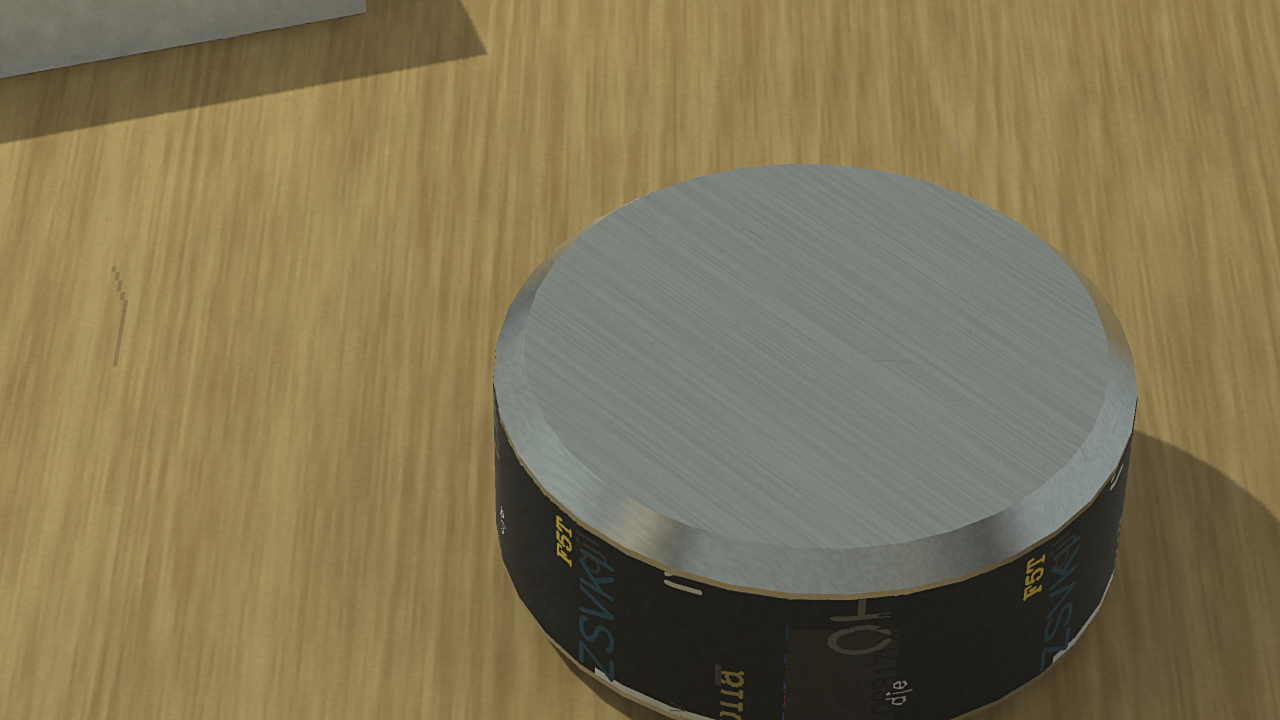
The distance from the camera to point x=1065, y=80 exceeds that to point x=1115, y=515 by 10.4 cm.
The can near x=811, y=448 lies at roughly 48.0 cm from the camera.
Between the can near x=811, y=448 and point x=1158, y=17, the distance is 15.9 cm.
